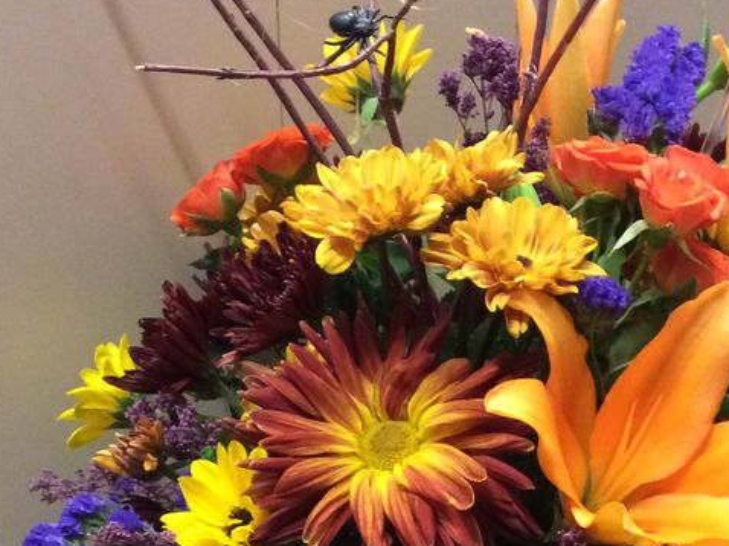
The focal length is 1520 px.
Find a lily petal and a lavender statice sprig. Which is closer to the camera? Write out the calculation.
Lily petal: pixel (667, 395), depth ≈ 55.9 cm
Lavender statice sprig: pixel (484, 84), depth ≈ 64.5 cm
Depths: 55.9 < 64.5
Closer: lily petal
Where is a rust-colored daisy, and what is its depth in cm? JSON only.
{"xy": [382, 450], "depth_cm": 55.4}
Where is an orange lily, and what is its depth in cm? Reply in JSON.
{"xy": [665, 436], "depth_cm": 55.9}
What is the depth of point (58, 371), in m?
0.769
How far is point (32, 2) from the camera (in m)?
0.701
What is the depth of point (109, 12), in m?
0.716
